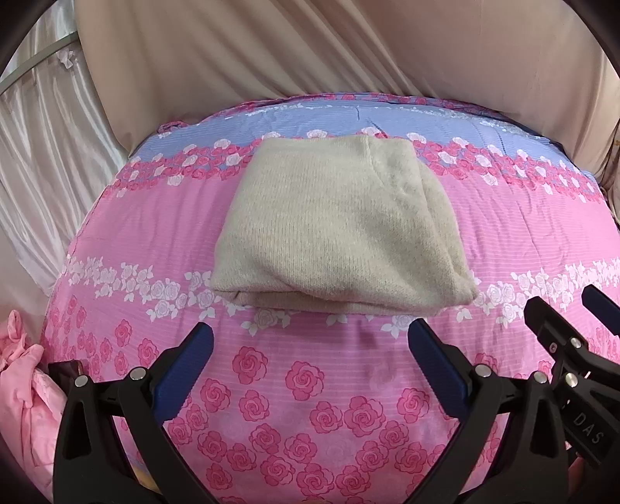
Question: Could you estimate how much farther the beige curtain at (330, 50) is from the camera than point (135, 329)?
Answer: Estimated 15.4 centimetres.

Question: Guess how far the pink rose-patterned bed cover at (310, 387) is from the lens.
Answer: Roughly 19.8 centimetres from the viewpoint.

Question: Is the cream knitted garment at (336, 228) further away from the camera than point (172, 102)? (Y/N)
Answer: N

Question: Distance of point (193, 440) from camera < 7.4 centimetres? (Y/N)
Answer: N

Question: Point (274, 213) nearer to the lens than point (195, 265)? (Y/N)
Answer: Y

